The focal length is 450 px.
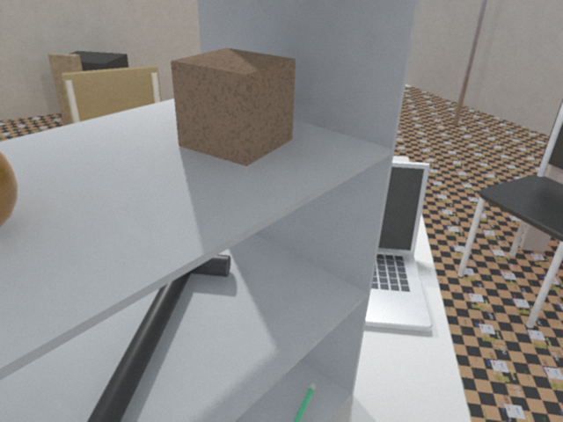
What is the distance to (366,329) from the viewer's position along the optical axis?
75.6cm

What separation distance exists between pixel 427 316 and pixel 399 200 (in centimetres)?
23.1

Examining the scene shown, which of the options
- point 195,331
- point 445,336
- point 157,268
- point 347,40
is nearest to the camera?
point 157,268

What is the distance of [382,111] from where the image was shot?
1.438 feet

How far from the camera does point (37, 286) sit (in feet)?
0.836

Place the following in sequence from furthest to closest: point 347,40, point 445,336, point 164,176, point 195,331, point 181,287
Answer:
1. point 445,336
2. point 181,287
3. point 195,331
4. point 347,40
5. point 164,176

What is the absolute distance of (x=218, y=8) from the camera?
20.87 inches

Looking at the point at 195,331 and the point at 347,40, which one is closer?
the point at 347,40

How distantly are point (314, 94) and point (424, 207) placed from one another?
241.9cm

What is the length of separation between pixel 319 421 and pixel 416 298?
12.11 inches

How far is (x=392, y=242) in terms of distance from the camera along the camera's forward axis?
0.916 m

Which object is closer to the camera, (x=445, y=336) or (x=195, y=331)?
(x=195, y=331)

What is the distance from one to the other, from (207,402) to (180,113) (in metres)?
0.265

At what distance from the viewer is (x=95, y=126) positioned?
1.571ft

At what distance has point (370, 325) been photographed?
29.75 inches

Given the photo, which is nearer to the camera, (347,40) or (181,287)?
(347,40)

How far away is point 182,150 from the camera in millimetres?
428

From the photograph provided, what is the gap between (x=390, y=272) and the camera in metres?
0.868

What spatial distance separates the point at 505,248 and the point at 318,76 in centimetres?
227.0

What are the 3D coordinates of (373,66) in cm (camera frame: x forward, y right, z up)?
(42.7, 8.8, 13.8)

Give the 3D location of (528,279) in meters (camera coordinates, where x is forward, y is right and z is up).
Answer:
(2.173, 1.196, -0.330)

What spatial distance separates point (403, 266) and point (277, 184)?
582 millimetres

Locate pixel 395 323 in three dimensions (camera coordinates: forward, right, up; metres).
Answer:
(0.750, 0.190, -0.189)
